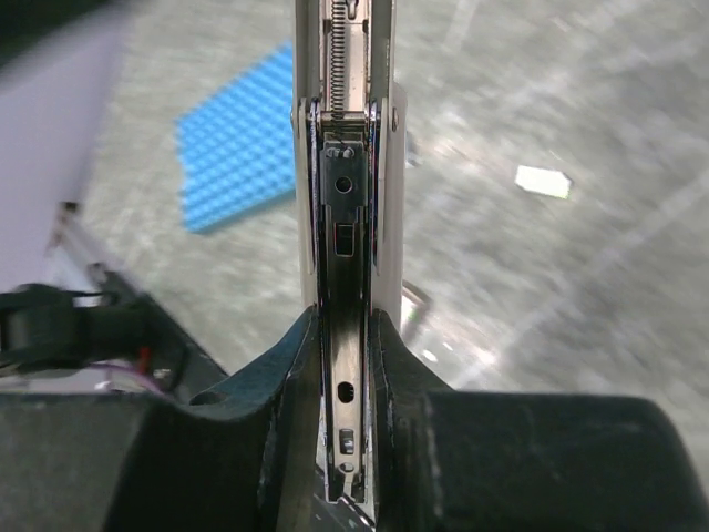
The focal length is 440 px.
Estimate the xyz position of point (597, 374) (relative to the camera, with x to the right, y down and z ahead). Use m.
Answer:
(0.132, 0.062, 0.243)

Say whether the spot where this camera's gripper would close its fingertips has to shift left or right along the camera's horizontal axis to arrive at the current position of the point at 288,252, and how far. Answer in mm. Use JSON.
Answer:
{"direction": "left", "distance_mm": 60}

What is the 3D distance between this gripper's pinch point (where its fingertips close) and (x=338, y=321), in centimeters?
2.6

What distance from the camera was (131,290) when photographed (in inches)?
21.14

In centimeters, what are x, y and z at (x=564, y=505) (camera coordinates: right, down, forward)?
(1.3, 1.6, 2.9)

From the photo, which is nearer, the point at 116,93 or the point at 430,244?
the point at 430,244

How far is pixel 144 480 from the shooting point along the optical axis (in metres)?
0.033

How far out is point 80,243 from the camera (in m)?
0.631

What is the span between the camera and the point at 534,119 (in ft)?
0.887

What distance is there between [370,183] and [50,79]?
0.678 meters

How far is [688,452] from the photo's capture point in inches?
8.55

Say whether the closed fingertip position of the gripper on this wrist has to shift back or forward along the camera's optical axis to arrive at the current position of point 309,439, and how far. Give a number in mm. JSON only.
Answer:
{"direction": "back", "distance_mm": 55}

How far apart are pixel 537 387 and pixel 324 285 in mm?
194

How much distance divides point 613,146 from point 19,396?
28.0 centimetres

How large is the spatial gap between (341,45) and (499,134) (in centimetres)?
20.9

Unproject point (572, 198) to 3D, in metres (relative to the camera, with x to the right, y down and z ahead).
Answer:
(0.123, -0.038, 0.255)

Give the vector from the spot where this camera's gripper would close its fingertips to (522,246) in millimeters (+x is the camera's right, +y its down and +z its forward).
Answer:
(105, -29, 121)

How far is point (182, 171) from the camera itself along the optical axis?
0.492 meters

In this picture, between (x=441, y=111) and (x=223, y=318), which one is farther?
(x=223, y=318)

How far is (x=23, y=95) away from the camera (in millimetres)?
572

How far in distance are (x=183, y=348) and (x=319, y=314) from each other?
1.285 ft

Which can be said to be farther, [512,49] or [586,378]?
[512,49]

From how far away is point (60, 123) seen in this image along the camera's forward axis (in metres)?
0.616

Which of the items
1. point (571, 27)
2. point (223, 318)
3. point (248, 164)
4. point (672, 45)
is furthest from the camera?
point (223, 318)

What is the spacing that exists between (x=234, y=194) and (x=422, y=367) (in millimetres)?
348

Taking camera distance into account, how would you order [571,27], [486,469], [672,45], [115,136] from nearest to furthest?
[486,469]
[672,45]
[571,27]
[115,136]

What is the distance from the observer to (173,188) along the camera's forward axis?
1.637ft
